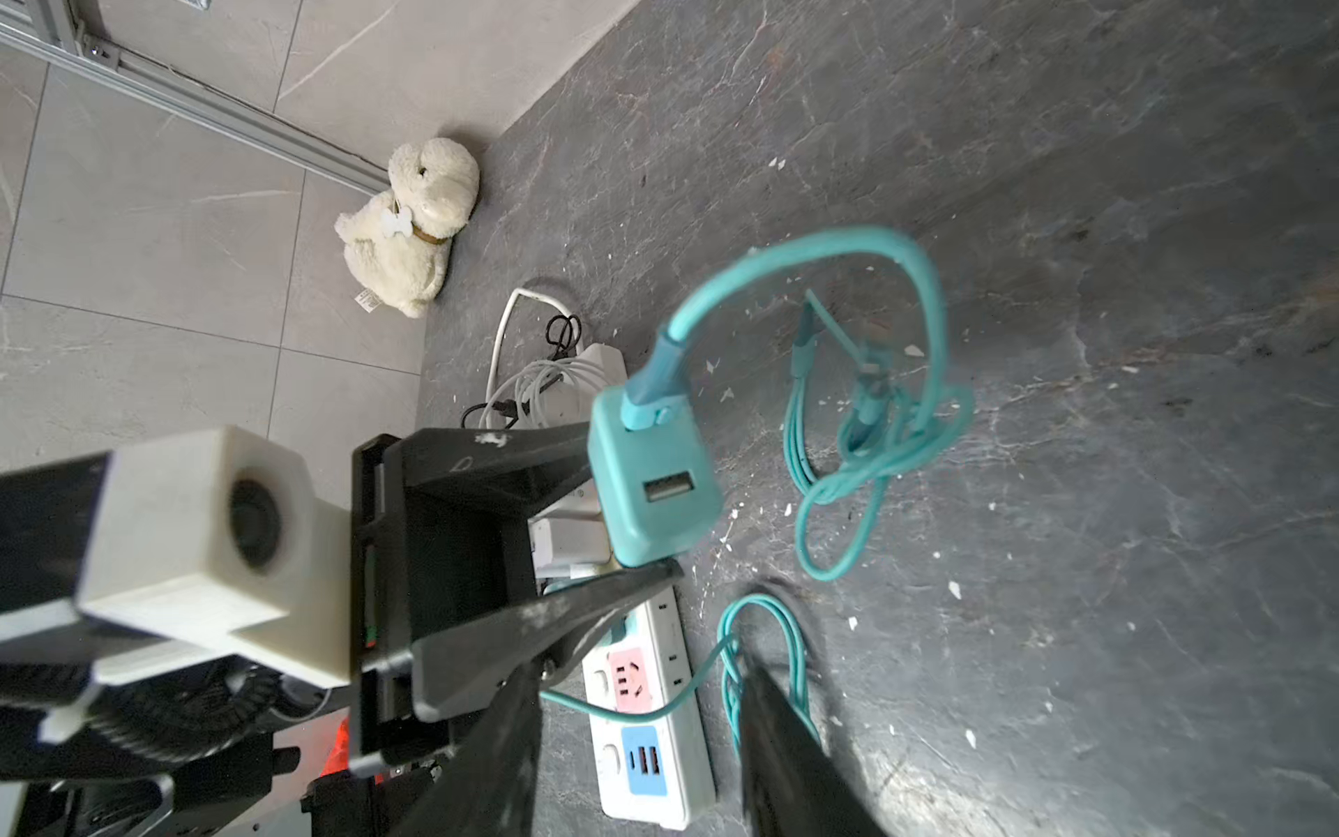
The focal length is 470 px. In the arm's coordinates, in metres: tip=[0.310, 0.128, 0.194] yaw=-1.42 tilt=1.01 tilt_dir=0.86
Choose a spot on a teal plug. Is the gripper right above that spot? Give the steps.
Teal plug: at (662, 501)
Spot straight below the gripper: (914, 600)
Error right in the image: about -0.005 m
Error up in the image: about 0.035 m
Image right, in the arm's axes = (cos(yaw), sin(yaw)) = (cos(-1.42), sin(-1.42)) = (0.150, -0.989)
Image up, in the arm's axes = (-sin(yaw), cos(yaw)) = (0.989, 0.150)
Move = error right * image right + error up * image up = -0.005 * (0.150, -0.989) + 0.035 * (0.989, 0.150) = (0.034, 0.010) m
Goal = tip + move = (0.310, 0.128) + (0.034, 0.010) = (0.344, 0.138) m
Distance to move = sqrt(0.034^2 + 0.010^2) = 0.035 m
Lined up (within 0.02 m)? 0.035 >= 0.02, so no
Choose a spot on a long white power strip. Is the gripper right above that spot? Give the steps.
Long white power strip: at (653, 765)
Spot straight below the gripper: (914, 600)
Error right in the image: about -0.148 m
Error up in the image: about -0.098 m
Image right, in the arm's axes = (cos(yaw), sin(yaw)) = (cos(-1.42), sin(-1.42)) = (0.150, -0.989)
Image up, in the arm's axes = (-sin(yaw), cos(yaw)) = (0.989, 0.150)
Move = error right * image right + error up * image up = -0.148 * (0.150, -0.989) + (-0.098) * (0.989, 0.150) = (-0.119, 0.132) m
Goal = tip + move = (0.310, 0.128) + (-0.119, 0.132) = (0.191, 0.260) m
Distance to move = sqrt((-0.119)^2 + 0.132^2) = 0.178 m
Lined up (within 0.02 m)? 0.178 >= 0.02, so no
